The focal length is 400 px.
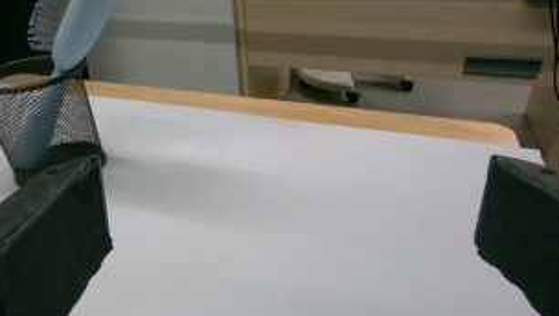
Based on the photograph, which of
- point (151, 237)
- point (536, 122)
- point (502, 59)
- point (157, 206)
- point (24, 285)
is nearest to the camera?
point (24, 285)

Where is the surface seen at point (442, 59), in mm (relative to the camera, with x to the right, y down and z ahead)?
(544, -331, 1364)

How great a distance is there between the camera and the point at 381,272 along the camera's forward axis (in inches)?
10.04

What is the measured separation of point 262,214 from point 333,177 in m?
0.077

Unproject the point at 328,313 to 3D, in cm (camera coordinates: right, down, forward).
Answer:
(2.7, 8.7, 23.0)

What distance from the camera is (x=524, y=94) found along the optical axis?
2007 mm

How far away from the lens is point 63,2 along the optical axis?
277 mm

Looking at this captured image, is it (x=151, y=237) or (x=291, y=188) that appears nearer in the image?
(x=151, y=237)

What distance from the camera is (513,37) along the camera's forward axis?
125.0 centimetres

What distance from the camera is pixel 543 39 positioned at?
122.7cm

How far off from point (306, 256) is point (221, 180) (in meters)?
0.113

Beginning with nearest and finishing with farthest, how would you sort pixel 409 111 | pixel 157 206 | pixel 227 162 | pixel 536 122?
pixel 157 206, pixel 227 162, pixel 536 122, pixel 409 111

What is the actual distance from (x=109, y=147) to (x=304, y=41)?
1.190 m

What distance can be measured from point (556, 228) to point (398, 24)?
139.3 centimetres

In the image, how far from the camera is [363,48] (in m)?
1.432

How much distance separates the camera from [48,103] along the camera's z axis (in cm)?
30.6

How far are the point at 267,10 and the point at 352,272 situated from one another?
1348 mm

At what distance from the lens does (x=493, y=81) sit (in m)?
1.346

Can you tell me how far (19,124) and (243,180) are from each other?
0.187 meters

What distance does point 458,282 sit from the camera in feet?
0.813

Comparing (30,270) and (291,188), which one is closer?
(30,270)

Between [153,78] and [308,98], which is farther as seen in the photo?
[308,98]

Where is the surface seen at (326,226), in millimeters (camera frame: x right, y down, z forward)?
(33, 50, 293)
